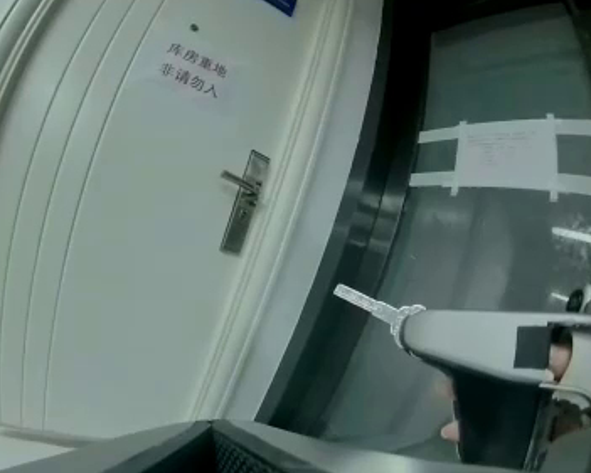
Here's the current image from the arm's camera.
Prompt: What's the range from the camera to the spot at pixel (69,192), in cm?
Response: 50.7 cm

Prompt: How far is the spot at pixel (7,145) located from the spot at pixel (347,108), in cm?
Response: 112.5 cm

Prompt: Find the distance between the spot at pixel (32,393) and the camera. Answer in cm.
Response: 40.0 cm

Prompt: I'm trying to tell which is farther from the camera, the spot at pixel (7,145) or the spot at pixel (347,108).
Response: The spot at pixel (347,108)

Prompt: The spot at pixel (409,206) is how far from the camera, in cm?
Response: 97.1 cm

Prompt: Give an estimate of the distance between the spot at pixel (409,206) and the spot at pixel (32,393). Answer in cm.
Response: 144.8 cm

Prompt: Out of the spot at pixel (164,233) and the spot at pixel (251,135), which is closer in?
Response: The spot at pixel (164,233)

